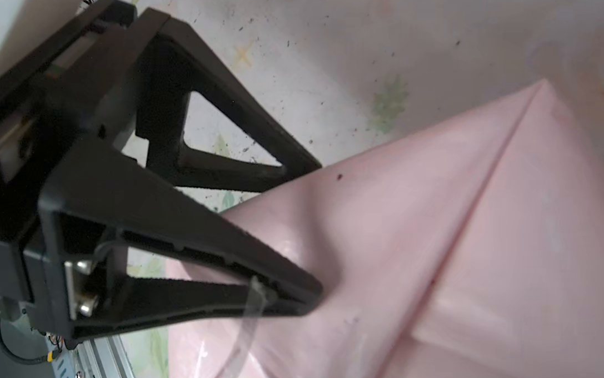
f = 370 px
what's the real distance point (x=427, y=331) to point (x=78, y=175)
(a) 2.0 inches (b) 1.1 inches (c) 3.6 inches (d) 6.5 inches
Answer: c
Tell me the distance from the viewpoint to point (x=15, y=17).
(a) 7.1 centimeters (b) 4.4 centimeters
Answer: a
